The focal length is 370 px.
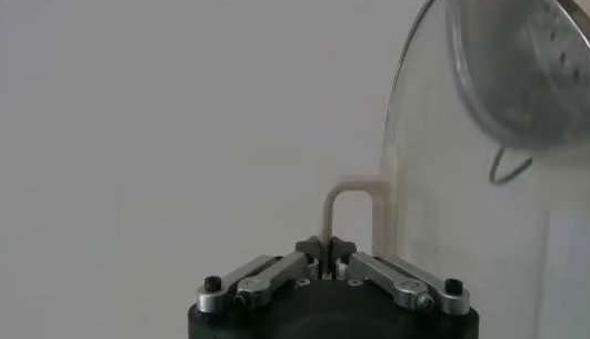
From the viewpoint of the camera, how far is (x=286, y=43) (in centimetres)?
47.3

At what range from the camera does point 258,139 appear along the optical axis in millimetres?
498

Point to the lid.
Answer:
(468, 176)

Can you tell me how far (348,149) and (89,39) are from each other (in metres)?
0.382

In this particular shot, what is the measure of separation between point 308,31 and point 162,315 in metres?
0.456

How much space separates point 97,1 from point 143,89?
129 mm

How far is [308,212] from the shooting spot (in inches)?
20.28

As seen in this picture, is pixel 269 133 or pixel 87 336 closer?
pixel 269 133

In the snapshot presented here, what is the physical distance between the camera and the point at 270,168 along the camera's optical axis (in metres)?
0.506

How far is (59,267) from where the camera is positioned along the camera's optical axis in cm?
54.4

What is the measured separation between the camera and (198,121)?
503 mm

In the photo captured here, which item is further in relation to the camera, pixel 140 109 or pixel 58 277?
pixel 58 277

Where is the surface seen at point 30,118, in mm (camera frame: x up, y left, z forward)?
(72, 371, 514)

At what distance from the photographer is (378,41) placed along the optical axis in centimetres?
47.2

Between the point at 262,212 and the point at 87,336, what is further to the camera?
the point at 87,336

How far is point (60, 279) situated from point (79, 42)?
1.123 ft

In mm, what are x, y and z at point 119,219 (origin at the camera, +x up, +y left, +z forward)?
(-71, 252, 530)

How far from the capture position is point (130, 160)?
1.699 feet
